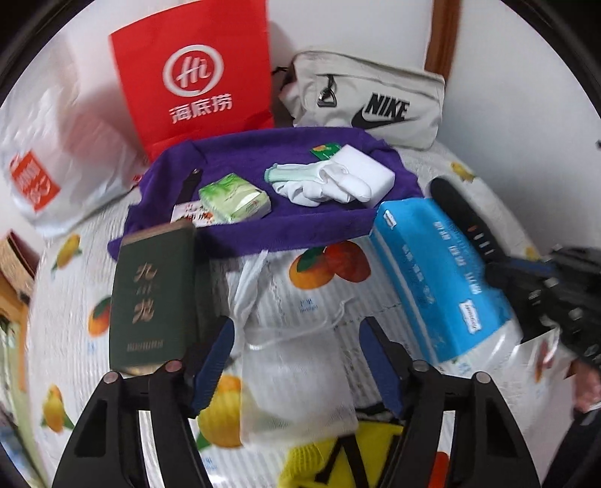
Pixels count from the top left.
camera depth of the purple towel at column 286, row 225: 0.22 m
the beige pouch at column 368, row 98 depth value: 0.31 m
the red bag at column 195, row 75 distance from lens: 0.22 m
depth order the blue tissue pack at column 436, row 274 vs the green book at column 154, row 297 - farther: The blue tissue pack
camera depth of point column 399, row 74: 0.29 m
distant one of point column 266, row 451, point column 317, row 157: Point column 317, row 157
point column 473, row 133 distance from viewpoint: 0.41 m
